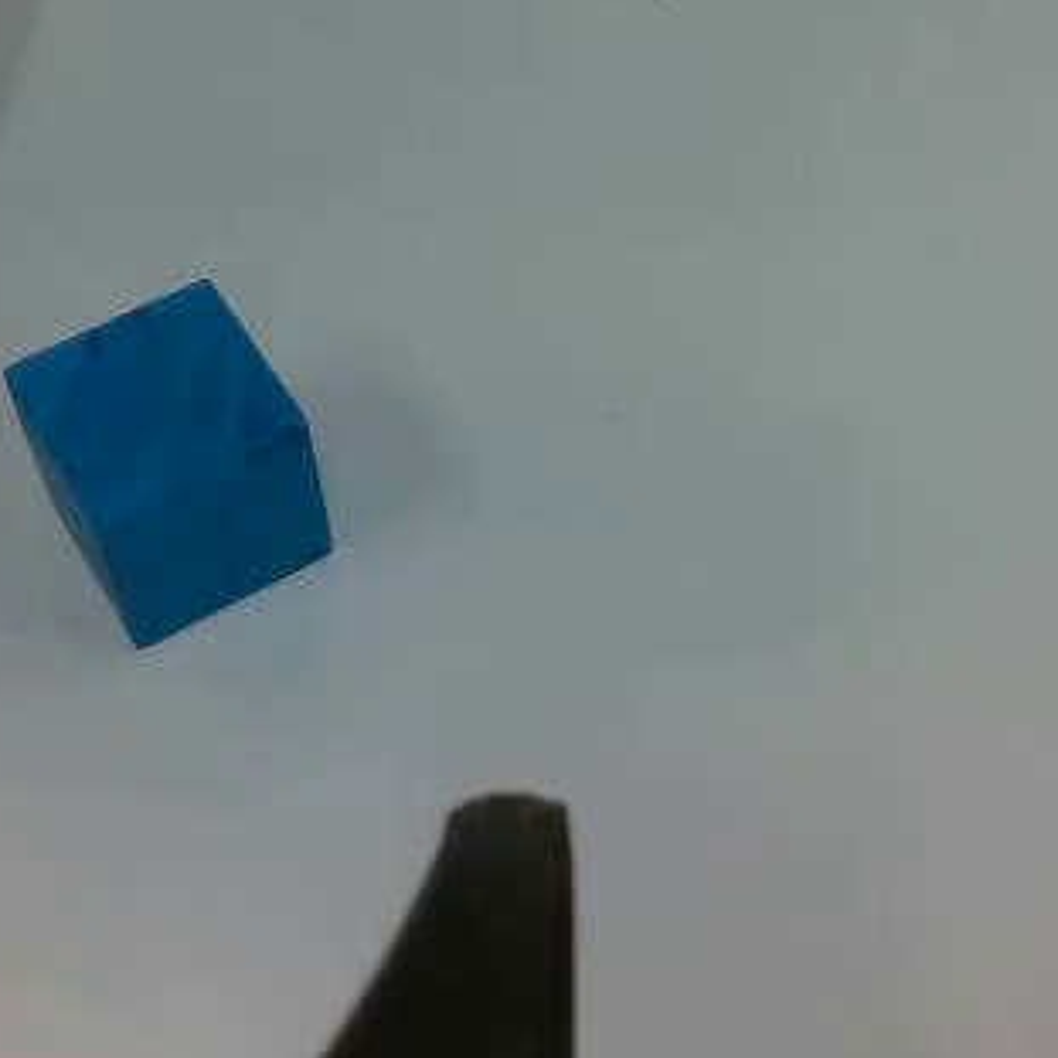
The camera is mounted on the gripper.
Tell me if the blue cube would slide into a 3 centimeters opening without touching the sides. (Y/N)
N.
